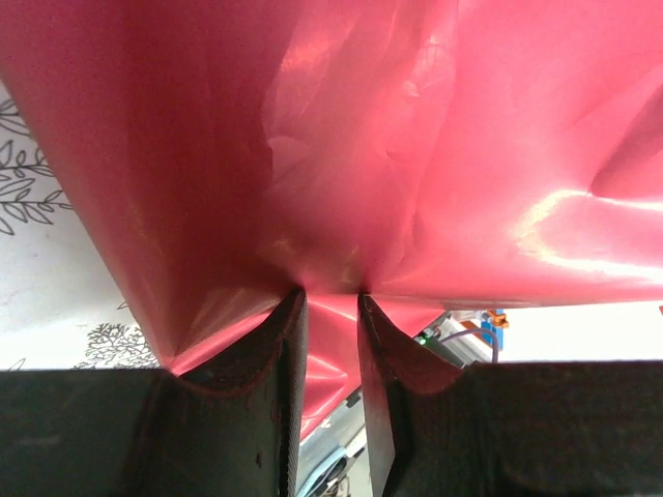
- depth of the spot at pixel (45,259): 8 cm
